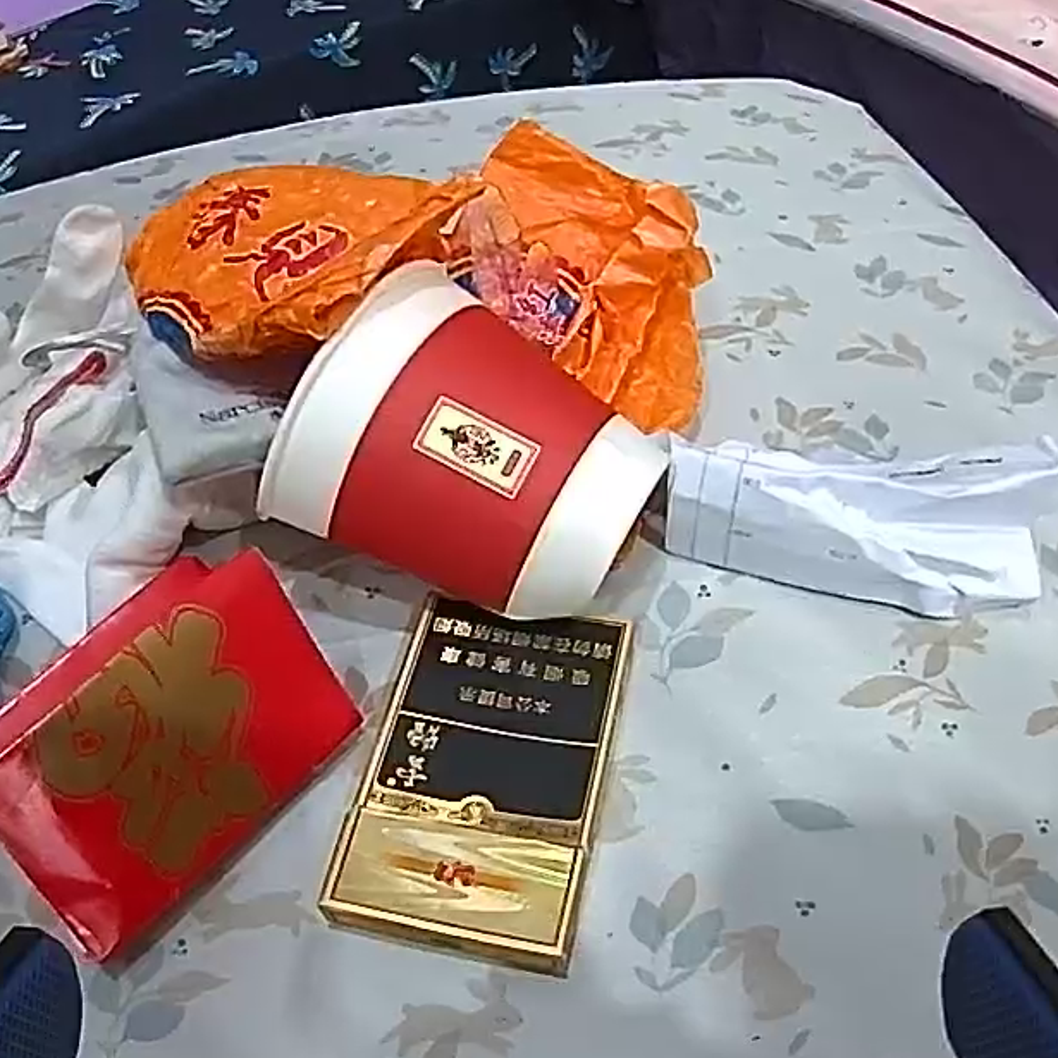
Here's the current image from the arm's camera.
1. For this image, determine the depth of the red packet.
234 millimeters.
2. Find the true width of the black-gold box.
54 millimeters.
